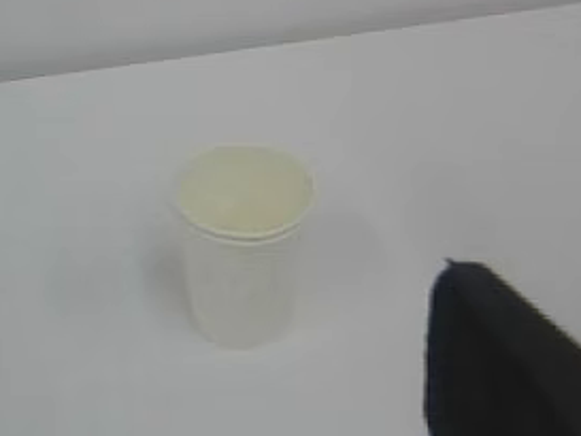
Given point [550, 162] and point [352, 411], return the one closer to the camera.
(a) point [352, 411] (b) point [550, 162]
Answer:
a
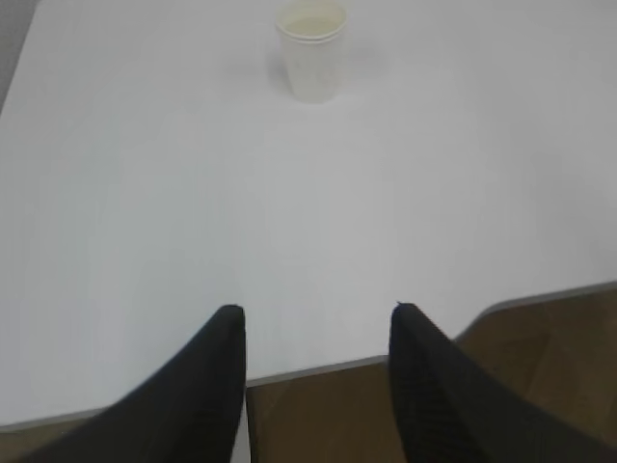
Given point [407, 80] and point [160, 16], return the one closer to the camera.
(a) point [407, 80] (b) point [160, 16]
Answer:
a
